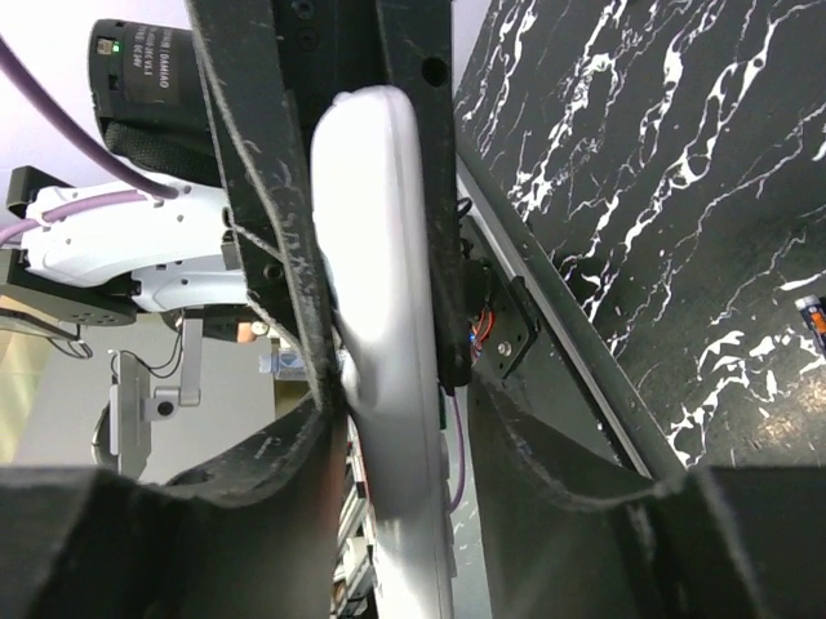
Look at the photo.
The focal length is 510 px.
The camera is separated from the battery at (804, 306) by 9.9 inches.
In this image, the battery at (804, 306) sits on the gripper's right.
